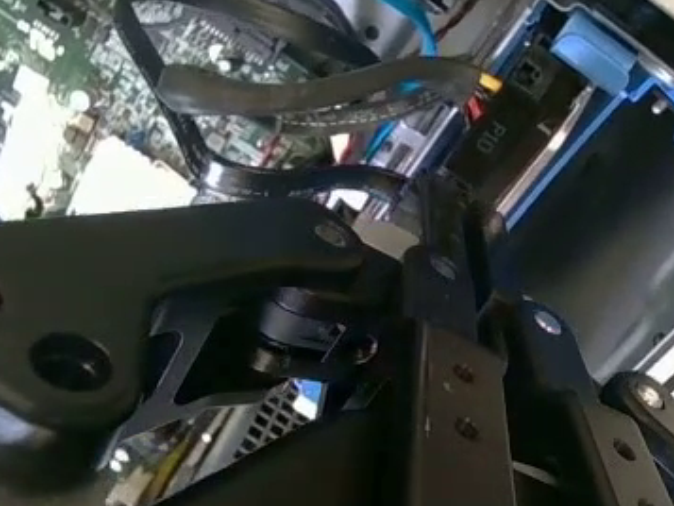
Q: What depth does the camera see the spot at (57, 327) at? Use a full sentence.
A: The spot at (57, 327) has a depth from the camera of 7.8 centimetres.
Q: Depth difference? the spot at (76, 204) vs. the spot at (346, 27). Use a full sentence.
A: The difference in camera distance, the spot at (76, 204) minus the spot at (346, 27), is 5.3 centimetres.
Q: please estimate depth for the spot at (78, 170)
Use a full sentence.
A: The camera is separated from the spot at (78, 170) by 34.0 centimetres.
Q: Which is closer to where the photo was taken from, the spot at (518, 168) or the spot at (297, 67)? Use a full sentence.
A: Checking the spot at (518, 168) against the spot at (297, 67), the one with less depth is the spot at (518, 168).
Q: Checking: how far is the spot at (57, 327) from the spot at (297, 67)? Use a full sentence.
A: Taking depth into account, the spot at (57, 327) and the spot at (297, 67) are 23.5 centimetres apart.
